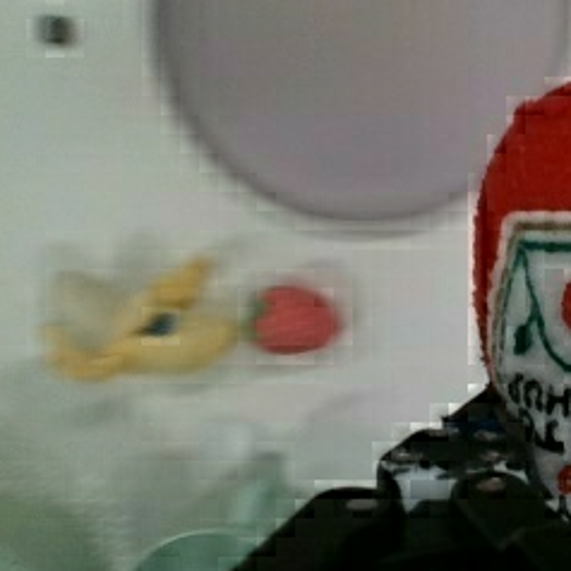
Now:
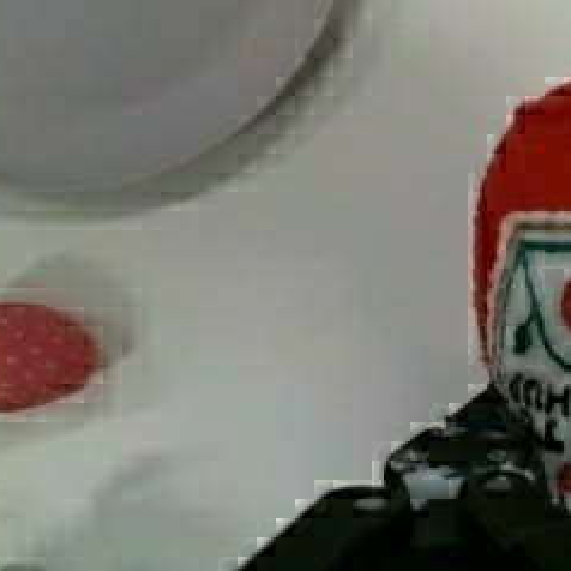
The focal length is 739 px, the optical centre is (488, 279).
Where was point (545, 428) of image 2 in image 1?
moved
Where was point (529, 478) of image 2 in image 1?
on the gripper
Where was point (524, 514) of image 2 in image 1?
on the gripper
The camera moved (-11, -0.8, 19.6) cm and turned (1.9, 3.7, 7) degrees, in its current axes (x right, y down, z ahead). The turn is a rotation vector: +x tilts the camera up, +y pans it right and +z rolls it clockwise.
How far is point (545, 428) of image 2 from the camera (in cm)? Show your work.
In image 1: it moved, so can't triangulate
Depth ≈ 13.8 cm
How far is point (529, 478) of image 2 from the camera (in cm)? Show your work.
In image 1: it moves with the camera, so can't triangulate
Depth ≈ 11.2 cm
